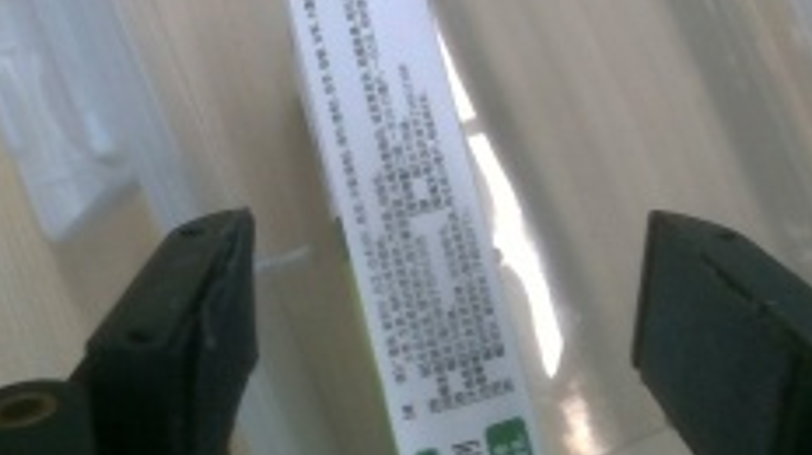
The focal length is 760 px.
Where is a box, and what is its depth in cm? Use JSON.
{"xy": [407, 145], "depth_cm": 14.8}
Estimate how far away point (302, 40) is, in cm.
14.8
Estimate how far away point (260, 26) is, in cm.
24.6
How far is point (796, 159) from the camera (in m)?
0.255
